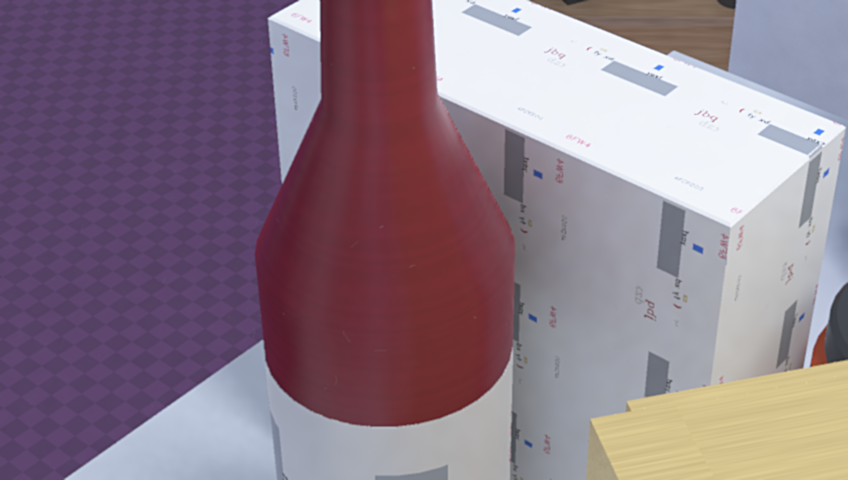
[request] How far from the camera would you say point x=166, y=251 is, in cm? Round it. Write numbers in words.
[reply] two hundred twenty-eight centimetres
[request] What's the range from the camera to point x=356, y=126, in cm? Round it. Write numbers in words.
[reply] forty-three centimetres
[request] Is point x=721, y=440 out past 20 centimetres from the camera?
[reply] yep
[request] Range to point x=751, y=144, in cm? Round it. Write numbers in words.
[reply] forty-seven centimetres
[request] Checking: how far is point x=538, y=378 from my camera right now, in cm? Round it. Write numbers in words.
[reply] fifty-three centimetres
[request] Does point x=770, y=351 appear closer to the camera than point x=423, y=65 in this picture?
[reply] nope
